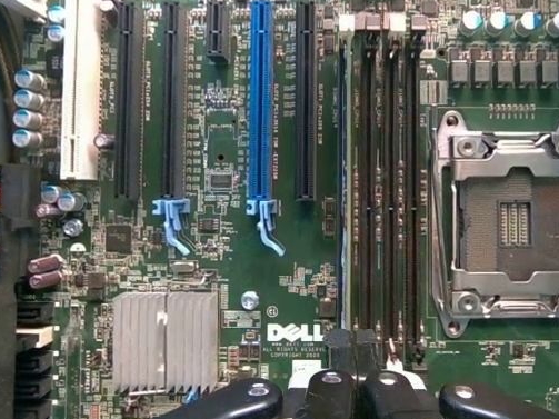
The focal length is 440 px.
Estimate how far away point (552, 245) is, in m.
0.199
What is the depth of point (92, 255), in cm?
20.2
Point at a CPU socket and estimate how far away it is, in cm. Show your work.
Pixel: (515, 225)
Opposite edges: (515, 132), (515, 317)
Apparent size = 317 - 132 = 185 px
Physical size ≈ 8.3 cm
Depth = focal length * physical size / apparent size = 440 * 8.3 / 185 = 19.7 cm
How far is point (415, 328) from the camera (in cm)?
19.8
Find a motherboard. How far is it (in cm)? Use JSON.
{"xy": [295, 135], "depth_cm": 20.4}
